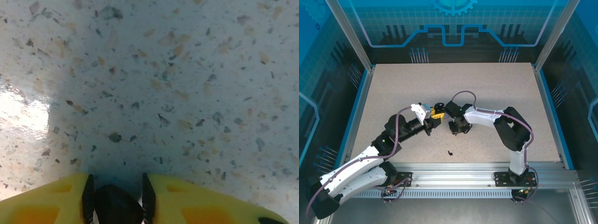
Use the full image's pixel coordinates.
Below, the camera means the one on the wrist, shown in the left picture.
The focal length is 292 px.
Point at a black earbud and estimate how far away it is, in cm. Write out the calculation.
Pixel: (114, 213)
Edges: (98, 219), (142, 221)
Apparent span = √((142 − 98)² + (221 − 219)²) = 44 px
Actual span ≈ 1.3 cm
Distance from the camera = focal length × actual span / apparent span = 292 × 1.3 / 44 = 8.6 cm
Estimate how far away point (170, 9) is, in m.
0.075
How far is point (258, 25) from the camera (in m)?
0.074
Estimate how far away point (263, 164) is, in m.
0.086
